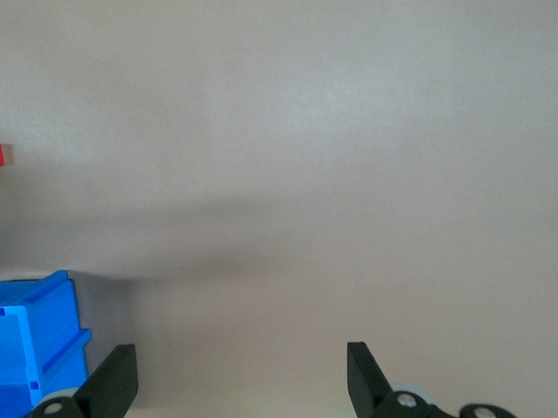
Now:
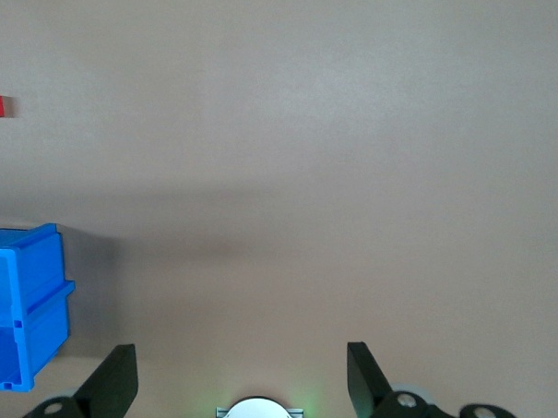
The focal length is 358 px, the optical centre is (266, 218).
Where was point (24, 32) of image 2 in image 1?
[20, 76]
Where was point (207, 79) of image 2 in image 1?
[212, 105]
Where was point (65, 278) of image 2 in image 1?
[81, 326]
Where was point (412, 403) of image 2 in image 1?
on the gripper
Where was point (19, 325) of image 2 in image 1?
[36, 386]
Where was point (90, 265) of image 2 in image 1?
[106, 310]
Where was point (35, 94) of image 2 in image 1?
[35, 138]
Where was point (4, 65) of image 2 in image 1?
[2, 112]
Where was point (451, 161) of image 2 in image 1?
[480, 164]
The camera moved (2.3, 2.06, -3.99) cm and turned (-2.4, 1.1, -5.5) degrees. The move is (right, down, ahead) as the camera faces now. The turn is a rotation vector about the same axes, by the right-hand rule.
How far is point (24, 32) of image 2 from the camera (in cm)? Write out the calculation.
Same point in image 1: (20, 76)
Lens distortion: small
With the camera's turn undone = (20, 76) rotated by (2.4, -1.1, 5.5) degrees = (21, 32)
Shift in x = 21 − 24 = -3 px, too small to triangulate
Estimated depth ≈ 59.9 cm
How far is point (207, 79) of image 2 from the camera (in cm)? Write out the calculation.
Same point in image 1: (212, 105)
Lens distortion: small
With the camera's turn undone = (212, 105) rotated by (2.4, -1.1, 5.5) degrees = (216, 83)
Shift in x = 216 − 207 = 9 px, too small to triangulate
Estimated depth ≈ 60.4 cm
